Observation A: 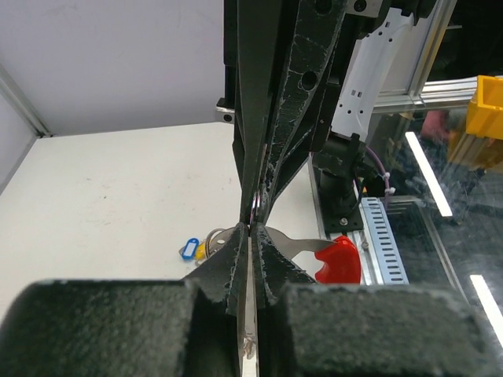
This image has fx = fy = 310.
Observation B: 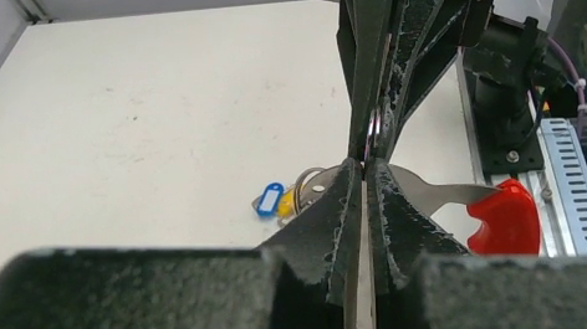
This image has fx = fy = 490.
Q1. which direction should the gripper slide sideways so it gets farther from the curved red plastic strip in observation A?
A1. Left.

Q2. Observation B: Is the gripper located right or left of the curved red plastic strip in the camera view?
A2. Left.

